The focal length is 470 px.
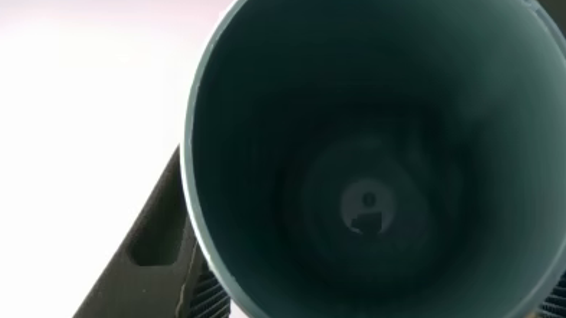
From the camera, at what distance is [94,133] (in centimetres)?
39.6

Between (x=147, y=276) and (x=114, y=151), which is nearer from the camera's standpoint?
(x=147, y=276)

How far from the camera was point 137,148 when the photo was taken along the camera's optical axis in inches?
15.72

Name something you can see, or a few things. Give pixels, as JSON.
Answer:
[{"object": "teal-green tumbler", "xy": [389, 157]}]

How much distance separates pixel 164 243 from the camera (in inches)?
3.66

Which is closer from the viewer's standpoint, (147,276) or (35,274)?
(147,276)

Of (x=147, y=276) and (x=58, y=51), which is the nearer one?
(x=147, y=276)

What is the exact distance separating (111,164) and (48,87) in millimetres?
83

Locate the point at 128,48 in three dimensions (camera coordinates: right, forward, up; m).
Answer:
(-0.131, 0.410, 0.096)

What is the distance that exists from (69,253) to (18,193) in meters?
0.062

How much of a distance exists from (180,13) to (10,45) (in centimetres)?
13.9

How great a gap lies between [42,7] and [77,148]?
0.127m

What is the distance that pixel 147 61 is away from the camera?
410 millimetres

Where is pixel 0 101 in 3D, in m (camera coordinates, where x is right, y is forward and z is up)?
(-0.225, 0.391, 0.047)

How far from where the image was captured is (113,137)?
0.398m

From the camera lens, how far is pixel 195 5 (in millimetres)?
419

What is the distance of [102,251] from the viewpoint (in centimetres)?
38.3

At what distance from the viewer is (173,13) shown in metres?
0.417
